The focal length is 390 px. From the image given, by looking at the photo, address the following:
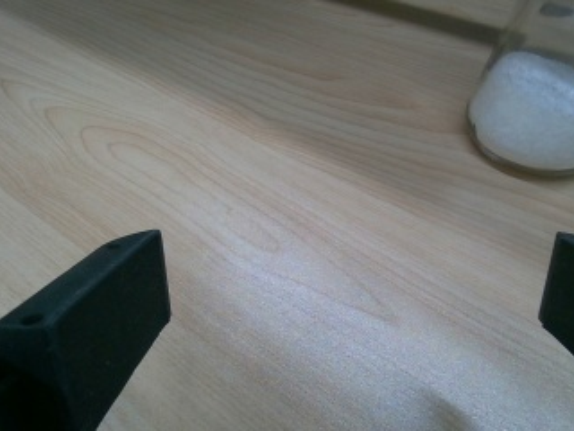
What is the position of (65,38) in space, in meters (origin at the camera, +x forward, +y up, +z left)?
(0.188, 0.082, 0.102)

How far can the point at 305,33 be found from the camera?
19.9 cm

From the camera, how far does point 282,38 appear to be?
0.638ft

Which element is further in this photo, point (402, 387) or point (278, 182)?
point (278, 182)

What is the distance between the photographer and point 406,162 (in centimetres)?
12.7

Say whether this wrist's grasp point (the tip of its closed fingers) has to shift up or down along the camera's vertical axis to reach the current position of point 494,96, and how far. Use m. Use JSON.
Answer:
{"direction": "up", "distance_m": 0.044}

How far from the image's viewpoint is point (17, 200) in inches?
4.49

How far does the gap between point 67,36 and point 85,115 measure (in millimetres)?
73

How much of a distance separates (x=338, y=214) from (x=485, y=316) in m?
0.046

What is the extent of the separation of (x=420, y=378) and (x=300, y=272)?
0.036 metres

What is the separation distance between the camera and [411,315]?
0.088m

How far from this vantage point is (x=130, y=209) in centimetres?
11.1

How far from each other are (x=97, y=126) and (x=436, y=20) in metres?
0.184

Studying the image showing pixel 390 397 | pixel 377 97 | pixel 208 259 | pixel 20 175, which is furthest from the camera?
pixel 377 97

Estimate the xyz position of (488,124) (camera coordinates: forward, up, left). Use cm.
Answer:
(11.9, 2.9, -6.4)

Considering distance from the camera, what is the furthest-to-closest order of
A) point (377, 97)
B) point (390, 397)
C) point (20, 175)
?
1. point (377, 97)
2. point (20, 175)
3. point (390, 397)

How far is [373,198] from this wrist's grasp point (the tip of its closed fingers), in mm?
15

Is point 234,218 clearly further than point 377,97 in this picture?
No

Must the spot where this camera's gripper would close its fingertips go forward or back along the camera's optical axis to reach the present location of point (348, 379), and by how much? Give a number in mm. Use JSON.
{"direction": "back", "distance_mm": 33}

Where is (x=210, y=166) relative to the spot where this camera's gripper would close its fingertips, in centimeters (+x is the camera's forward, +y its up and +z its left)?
(1.4, 2.2, 4.2)

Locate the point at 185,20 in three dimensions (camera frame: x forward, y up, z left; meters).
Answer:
(0.209, 0.103, 0.053)

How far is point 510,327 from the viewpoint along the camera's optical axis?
0.281 ft

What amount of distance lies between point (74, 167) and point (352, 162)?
8.6cm

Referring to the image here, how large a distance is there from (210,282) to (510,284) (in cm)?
7.4

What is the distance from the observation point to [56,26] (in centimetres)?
19.8

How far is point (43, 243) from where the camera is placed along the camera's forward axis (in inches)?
4.07

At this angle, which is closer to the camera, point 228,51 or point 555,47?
point 555,47
